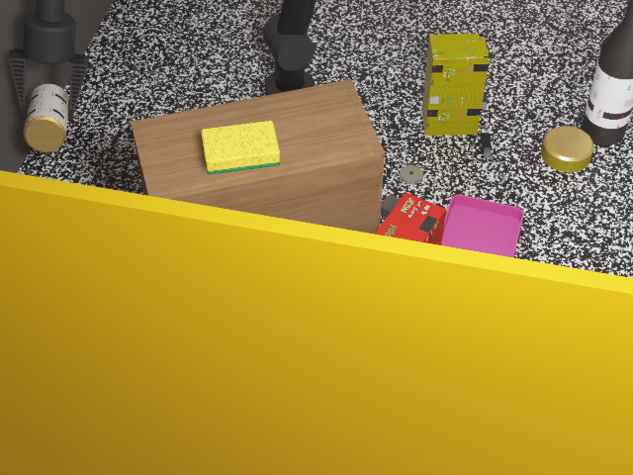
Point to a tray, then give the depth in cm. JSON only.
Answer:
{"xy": [482, 226], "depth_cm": 173.5}

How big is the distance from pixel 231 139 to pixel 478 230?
0.499 metres

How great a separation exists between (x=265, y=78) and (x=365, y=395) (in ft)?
2.807

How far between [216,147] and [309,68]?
24.50 inches

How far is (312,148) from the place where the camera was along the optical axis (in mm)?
1447

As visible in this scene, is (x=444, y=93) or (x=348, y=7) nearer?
(x=444, y=93)

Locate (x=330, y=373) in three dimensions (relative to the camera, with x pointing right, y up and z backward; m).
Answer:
(0.017, -0.161, -1.264)

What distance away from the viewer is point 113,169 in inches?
71.77

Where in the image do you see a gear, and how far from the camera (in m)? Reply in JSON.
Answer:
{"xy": [411, 174], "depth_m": 1.814}

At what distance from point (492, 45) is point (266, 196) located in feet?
2.573

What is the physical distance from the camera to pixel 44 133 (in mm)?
1701

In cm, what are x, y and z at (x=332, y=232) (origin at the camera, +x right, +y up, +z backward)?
(1.7, 0.6, -108.9)

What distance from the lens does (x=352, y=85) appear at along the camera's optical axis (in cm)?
152.9

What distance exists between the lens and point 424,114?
1.871m

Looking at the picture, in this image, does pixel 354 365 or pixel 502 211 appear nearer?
pixel 354 365

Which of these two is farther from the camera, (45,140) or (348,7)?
(348,7)

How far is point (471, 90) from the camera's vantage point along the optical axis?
1.797m

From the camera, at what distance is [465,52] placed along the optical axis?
1751mm

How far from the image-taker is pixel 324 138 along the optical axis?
146.1 cm
